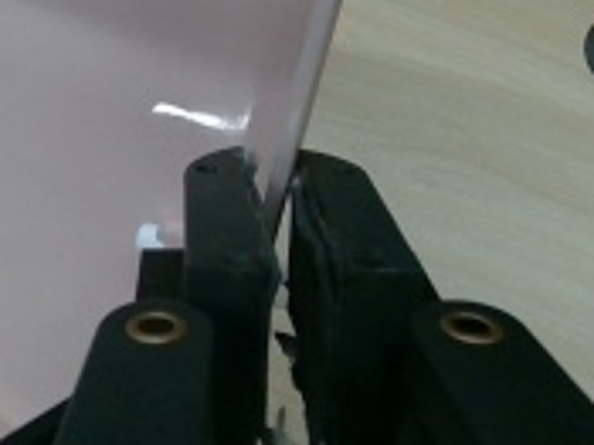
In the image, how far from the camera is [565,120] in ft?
1.017

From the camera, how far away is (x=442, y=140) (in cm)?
30.9

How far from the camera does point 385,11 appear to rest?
33.3cm

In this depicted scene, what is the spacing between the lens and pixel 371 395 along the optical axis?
82 millimetres

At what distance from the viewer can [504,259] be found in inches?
11.45

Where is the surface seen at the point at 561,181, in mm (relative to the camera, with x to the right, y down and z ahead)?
(101, -17, 301)

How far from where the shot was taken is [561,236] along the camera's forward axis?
0.962 feet

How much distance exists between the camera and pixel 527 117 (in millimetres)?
311

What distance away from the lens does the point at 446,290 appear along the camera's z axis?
28.7 cm

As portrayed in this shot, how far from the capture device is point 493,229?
0.968 feet
